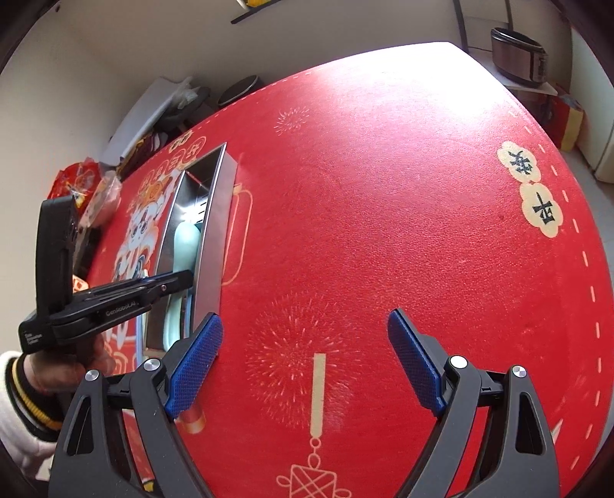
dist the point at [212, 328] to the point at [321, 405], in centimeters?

about 11.0 cm

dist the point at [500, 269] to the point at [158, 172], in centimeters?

about 68.6 cm

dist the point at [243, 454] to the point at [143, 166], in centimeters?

about 84.1 cm

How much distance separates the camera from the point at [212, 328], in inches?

about 4.1 in

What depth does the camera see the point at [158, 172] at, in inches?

about 20.1 in

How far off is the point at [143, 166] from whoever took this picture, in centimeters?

about 63.6 cm

